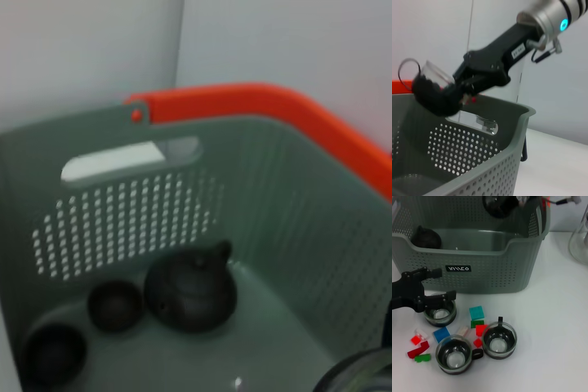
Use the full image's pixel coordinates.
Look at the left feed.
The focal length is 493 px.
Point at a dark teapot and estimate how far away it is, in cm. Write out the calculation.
Position in the image: (191, 289)
Edge pixels: (146, 303), (234, 281)
Size in the image = √((234 - 146)² + (303 - 281)²) = 91 px
Actual size ≈ 7.7 cm
Depth = focal length × actual size / size in the image = 493 × 7.7 / 91 = 41.7 cm
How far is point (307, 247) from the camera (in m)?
0.405
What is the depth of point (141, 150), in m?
0.621
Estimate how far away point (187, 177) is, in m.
0.405
